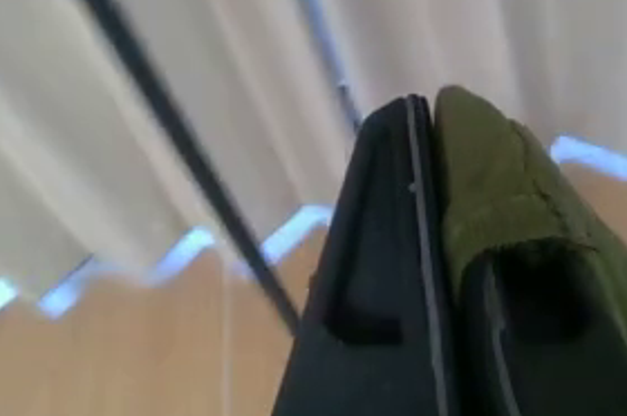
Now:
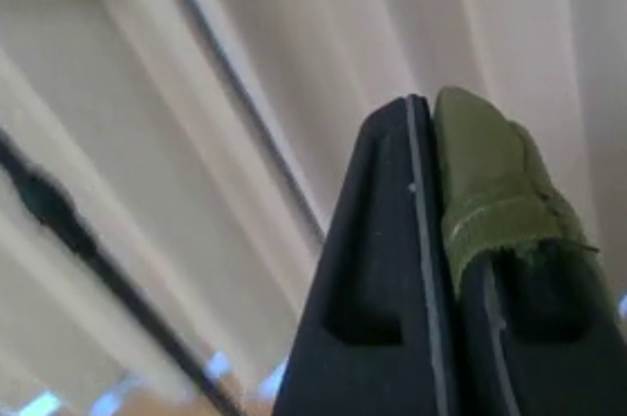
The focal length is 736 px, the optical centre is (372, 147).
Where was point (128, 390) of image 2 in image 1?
[91, 273]
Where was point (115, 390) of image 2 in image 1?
[76, 275]
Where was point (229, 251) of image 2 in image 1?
[214, 78]
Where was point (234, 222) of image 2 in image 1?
[220, 40]
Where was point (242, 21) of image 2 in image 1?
out of view
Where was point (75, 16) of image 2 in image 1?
out of view
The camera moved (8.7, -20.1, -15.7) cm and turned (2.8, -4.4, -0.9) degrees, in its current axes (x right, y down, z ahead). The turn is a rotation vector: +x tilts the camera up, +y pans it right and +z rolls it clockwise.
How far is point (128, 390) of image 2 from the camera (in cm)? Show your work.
In image 1: (91, 273)
Lens distortion: small
With the camera's turn undone = (91, 273) rotated by (-2.8, 4.4, 0.9) degrees = (150, 303)
Shift in y = 303 − 390 = -87 px
Pixels from centre = 303 − 147 = 156 px
Depth = (focal length × move down − pixels from centre × move ahead) ÷ shift = (736 × (-20.1) − 156 × (-15.7)) ÷ (-87) = (-14793.6 − (-2449.2)) ÷ (-87) = -12344.4 ÷ (-87) = 141.9 cm
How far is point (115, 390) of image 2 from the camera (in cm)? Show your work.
In image 1: (76, 275)
Lens distortion: small
With the camera's turn undone = (76, 275) rotated by (-2.8, 4.4, 0.9) degrees = (135, 304)
Shift in y = 304 − 390 = -86 px
Pixels from centre = 304 − 147 = 157 px
Depth = (focal length × move down − pixels from centre × move ahead) ÷ shift = (736 × (-20.1) − 157 × (-15.7)) ÷ (-86) = (-14793.6 − (-2464.9)) ÷ (-86) = -12328.7 ÷ (-86) = 143.4 cm
